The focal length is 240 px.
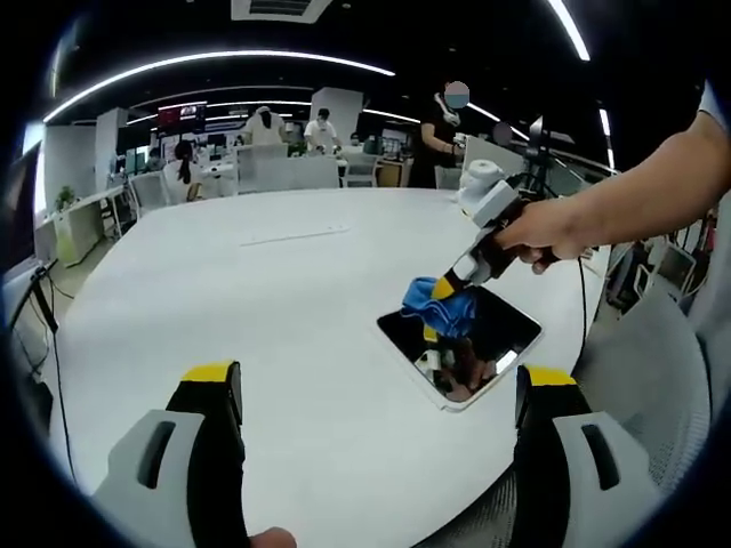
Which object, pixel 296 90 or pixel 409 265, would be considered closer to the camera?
pixel 409 265

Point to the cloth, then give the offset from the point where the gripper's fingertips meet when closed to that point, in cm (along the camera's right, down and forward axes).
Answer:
(436, 306), offset (8.7, -0.6, 19.4)

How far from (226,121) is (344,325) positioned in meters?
6.038

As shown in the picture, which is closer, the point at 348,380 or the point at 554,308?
the point at 348,380

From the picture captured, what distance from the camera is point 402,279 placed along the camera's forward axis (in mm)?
443

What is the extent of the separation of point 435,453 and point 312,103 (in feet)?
19.525

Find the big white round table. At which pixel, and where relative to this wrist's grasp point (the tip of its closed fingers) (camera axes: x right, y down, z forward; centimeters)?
[263,309], offset (-16.3, 0.3, 20.5)

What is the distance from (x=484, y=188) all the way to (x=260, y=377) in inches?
13.30

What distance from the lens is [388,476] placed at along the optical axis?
0.148 meters

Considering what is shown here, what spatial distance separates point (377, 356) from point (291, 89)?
6085mm

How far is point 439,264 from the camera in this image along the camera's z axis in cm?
51.4

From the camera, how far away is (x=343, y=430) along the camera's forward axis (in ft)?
0.612

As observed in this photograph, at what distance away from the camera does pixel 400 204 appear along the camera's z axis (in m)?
1.023

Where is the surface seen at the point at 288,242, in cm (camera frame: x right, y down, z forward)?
(-20.9, -7.6, 55.9)

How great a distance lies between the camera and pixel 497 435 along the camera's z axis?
178mm

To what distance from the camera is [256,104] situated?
4014 mm

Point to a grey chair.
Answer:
(651, 367)

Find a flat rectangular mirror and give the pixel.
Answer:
(484,341)

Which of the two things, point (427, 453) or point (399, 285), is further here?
point (399, 285)

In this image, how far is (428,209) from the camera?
1.013 metres

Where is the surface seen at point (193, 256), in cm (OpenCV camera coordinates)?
(-43.8, -4.2, 46.4)
